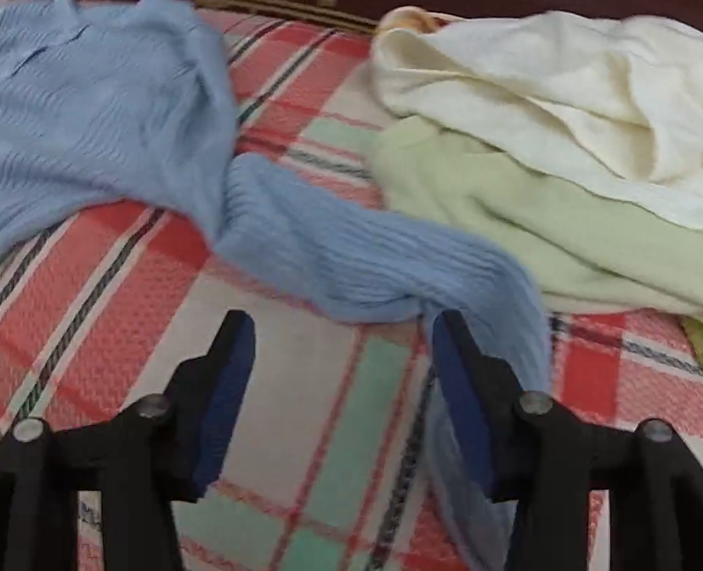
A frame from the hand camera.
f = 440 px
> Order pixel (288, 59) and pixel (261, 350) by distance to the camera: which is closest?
pixel (261, 350)
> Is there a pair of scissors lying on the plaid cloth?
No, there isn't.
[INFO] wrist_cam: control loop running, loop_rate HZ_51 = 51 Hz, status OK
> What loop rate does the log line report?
The log line reports a loop rate HZ_51 of 51 Hz.
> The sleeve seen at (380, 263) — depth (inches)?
7.5
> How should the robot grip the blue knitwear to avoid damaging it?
Pinch it gently and avoid stretching it.
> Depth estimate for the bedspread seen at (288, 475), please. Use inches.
6.3
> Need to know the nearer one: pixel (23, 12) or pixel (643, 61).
pixel (643, 61)
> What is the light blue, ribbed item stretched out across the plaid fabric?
A knit garment with a long sleeve
